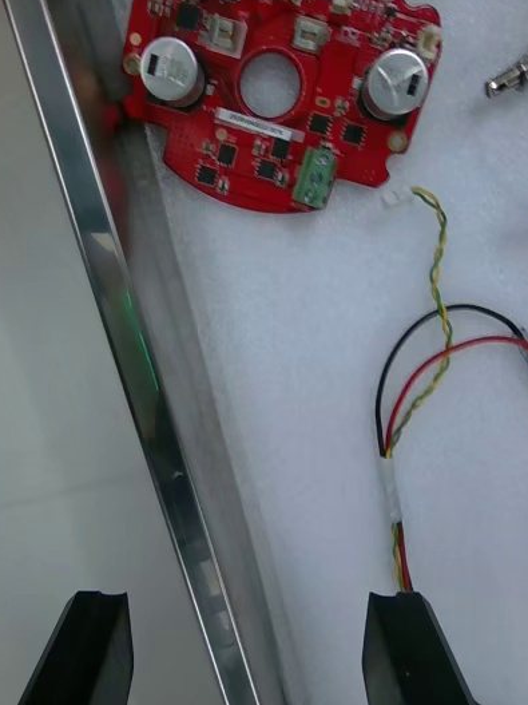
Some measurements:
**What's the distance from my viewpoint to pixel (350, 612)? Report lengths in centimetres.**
19.5 centimetres.

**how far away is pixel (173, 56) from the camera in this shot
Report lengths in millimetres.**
142 millimetres.

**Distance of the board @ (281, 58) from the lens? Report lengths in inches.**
6.2 inches.

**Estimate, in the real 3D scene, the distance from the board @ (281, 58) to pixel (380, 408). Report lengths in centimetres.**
11.5 centimetres.

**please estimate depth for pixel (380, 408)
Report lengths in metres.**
0.181 metres.

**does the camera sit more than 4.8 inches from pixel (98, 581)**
Yes.

